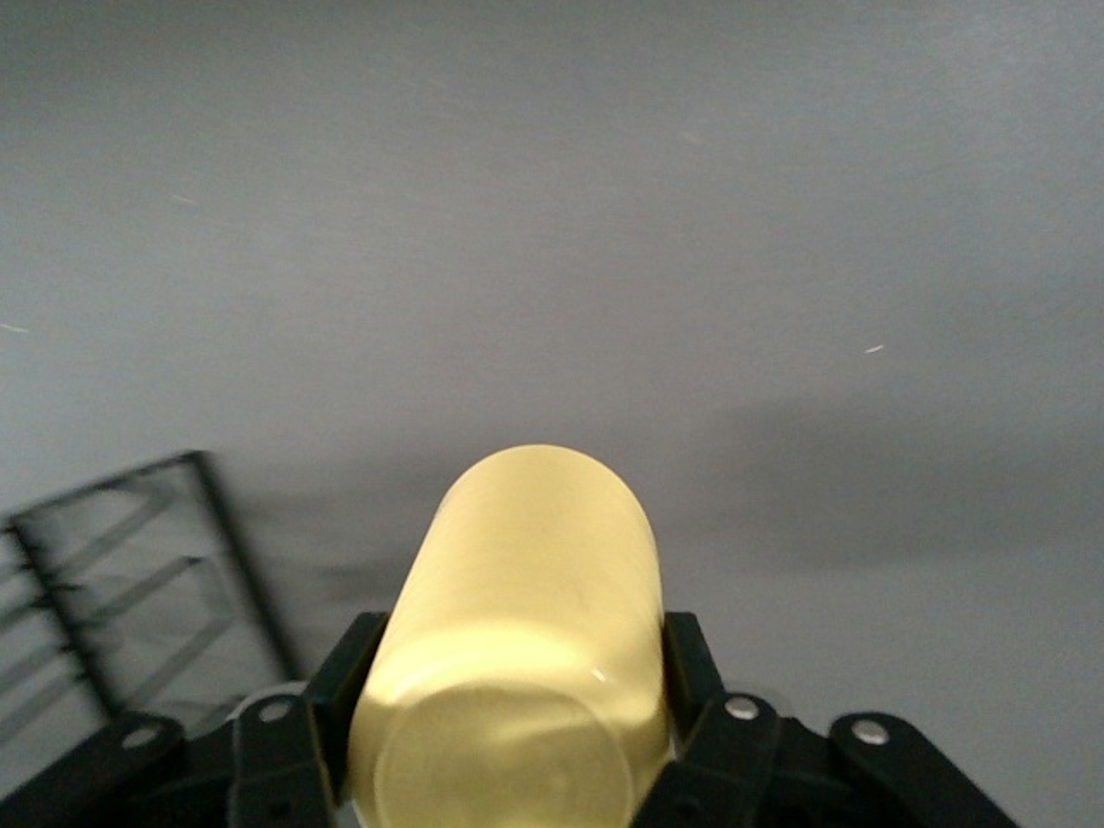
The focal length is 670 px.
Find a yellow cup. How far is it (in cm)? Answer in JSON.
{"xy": [511, 711], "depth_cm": 11.2}
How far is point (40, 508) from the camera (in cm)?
38.3
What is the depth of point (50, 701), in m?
0.418
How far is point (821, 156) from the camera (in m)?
0.282
